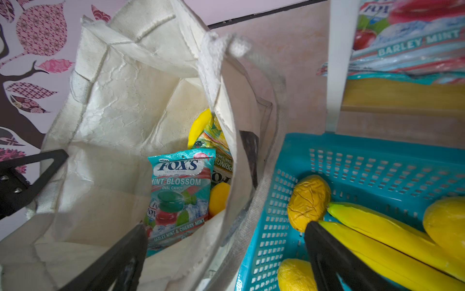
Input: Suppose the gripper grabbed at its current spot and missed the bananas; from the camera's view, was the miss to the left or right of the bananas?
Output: left
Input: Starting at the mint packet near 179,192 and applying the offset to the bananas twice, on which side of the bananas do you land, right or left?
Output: right
